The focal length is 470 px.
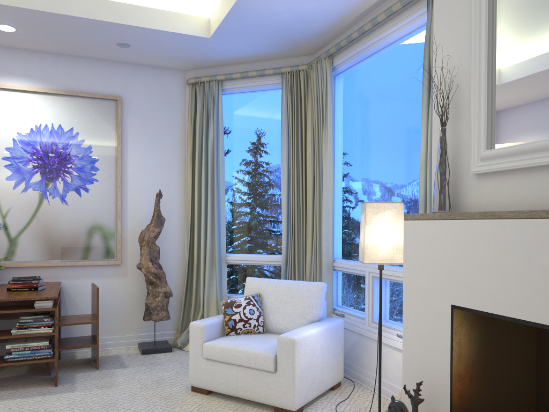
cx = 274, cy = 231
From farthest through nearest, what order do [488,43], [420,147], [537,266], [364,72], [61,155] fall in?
[61,155]
[364,72]
[420,147]
[488,43]
[537,266]

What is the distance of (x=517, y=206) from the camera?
1665mm

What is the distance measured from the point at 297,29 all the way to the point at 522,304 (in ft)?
8.62

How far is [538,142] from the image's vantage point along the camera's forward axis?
5.08 feet

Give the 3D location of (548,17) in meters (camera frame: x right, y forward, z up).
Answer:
(0.89, 1.55, 0.69)

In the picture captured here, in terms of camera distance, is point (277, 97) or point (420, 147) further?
point (277, 97)

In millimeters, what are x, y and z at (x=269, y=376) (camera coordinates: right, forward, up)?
(-29, 2743, -839)

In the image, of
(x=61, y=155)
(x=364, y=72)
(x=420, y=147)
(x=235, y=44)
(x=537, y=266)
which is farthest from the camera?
(x=61, y=155)

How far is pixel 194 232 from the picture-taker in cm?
427

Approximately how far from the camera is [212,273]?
424 centimetres

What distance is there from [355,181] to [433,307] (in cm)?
172

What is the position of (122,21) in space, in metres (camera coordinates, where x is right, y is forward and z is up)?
(-1.08, 3.36, 1.49)

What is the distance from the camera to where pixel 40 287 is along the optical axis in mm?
3449

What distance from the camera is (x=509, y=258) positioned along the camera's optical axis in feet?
5.18

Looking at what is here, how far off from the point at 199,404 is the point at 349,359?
1.14 m

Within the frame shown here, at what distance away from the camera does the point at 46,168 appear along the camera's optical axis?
12.9 ft

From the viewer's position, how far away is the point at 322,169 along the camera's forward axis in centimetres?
365

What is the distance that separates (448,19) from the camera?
1976 millimetres

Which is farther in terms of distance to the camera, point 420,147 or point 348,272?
point 348,272

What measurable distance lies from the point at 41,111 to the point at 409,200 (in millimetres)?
3032

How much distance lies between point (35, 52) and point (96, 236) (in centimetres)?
158

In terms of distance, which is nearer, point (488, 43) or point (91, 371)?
point (488, 43)

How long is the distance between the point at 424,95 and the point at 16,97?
318cm
